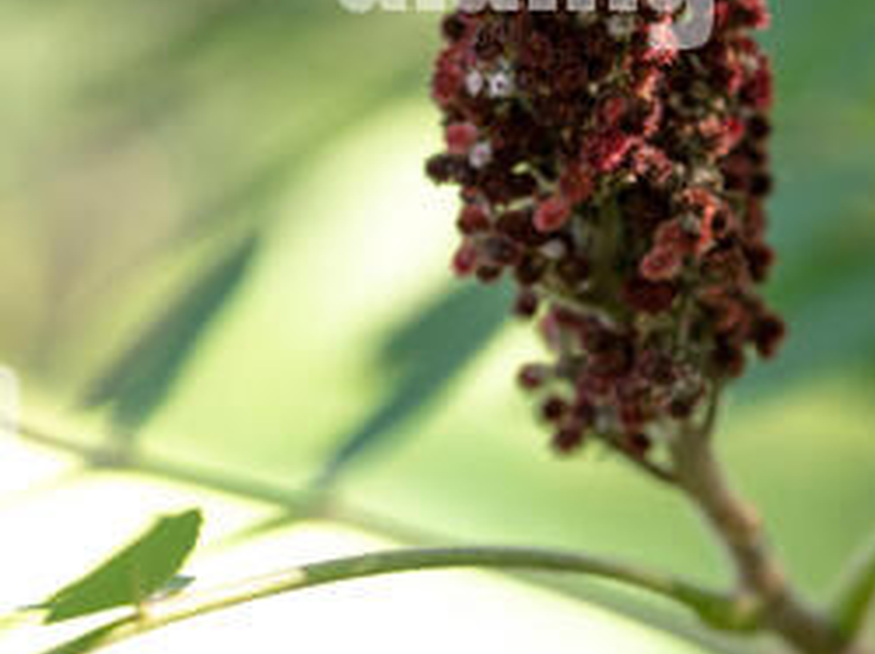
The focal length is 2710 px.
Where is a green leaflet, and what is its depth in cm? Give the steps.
Position in the image: (131, 571)
Edge pixels: (47, 620), (201, 522)
Size in the image = sqrt((201 - 47)^2 + (620 - 522)^2) = 183 px
True size ≈ 2.6 cm
Distance from the camera = focal length * true size / size in the image = 2710 * 2.6 / 183 = 38.5 cm
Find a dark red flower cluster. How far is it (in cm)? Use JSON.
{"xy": [589, 85], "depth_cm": 41.9}
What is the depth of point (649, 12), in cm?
41.7
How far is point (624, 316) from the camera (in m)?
0.446
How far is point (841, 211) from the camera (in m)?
0.626
